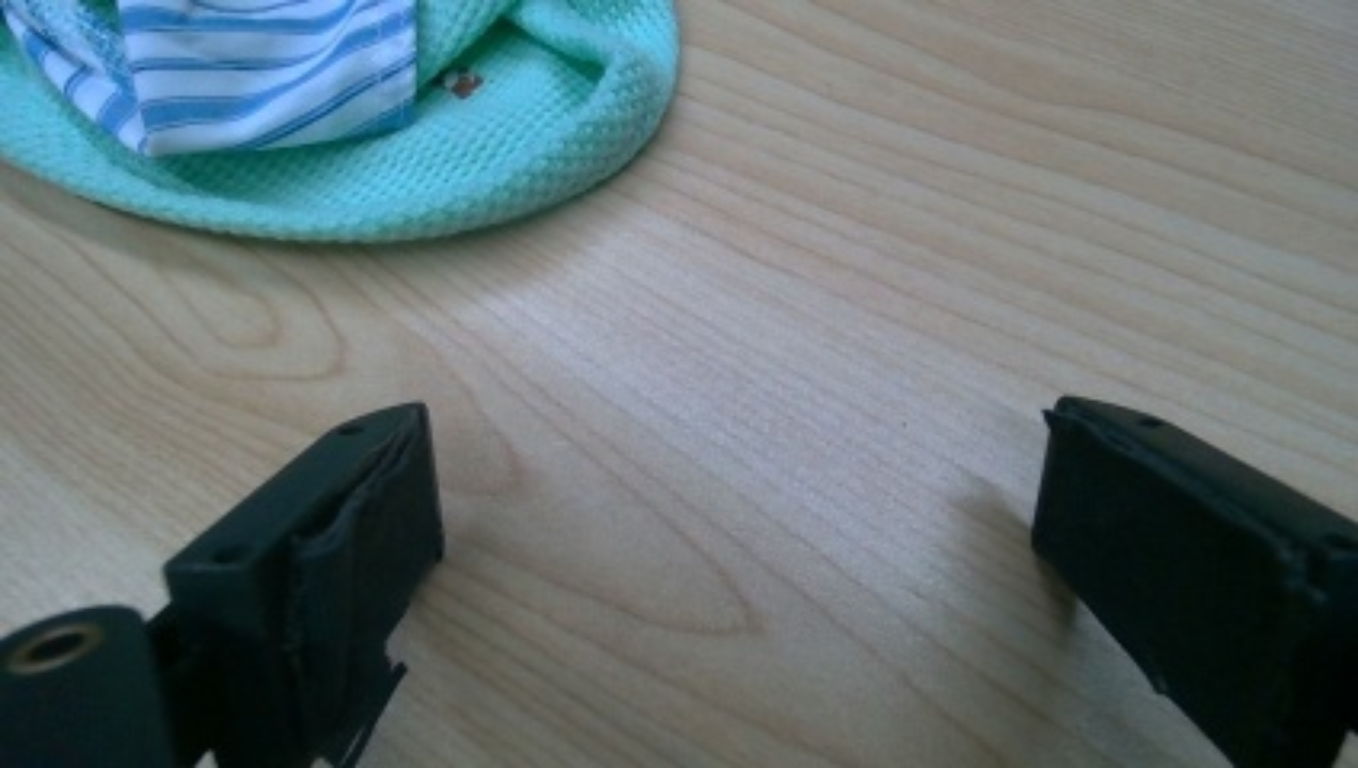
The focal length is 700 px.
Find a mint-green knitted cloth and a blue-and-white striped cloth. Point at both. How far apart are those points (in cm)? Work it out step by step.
Mint-green knitted cloth: pixel (501, 152), depth: about 12.9 cm
Blue-and-white striped cloth: pixel (200, 75), depth: about 11.9 cm
Offset in the image plane: about 5.0 cm
Depth offset = 12.9 - 11.9 = 1.0 cm
Straight-line distance = sqrt(offset in the image plane^2 + depth offset^2) = sqrt(5.0^2 + 1.0^2) = 5.1 cm
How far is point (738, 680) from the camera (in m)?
0.092
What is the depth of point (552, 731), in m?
0.089
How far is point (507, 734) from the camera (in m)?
0.089
